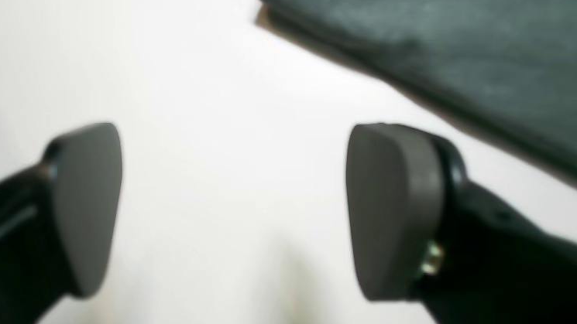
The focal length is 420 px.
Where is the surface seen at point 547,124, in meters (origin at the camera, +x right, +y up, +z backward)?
(0.099, 0.014, -0.175)

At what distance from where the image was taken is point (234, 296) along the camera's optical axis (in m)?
0.18

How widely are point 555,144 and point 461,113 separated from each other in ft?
0.12

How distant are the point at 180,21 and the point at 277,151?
73mm

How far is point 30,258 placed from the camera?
7.0cm

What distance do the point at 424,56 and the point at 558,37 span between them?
51 millimetres

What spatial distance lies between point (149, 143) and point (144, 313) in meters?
0.08

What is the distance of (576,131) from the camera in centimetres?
17.5

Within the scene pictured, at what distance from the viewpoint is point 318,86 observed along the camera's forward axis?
7.15 inches

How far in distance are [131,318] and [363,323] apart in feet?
0.34

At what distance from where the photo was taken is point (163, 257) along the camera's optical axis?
0.19 m

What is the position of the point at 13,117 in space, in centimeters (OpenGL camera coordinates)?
(-13.4, 2.2, -19.1)

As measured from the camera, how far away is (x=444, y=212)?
0.261ft

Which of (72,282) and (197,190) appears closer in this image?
(72,282)

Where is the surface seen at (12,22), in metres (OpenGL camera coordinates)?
(-0.133, 0.068, -0.190)

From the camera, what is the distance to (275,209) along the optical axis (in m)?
0.18

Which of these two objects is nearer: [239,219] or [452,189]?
[452,189]

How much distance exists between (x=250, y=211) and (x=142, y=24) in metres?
0.10

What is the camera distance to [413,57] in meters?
0.18

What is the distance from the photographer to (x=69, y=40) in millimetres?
189

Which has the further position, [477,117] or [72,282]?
[477,117]
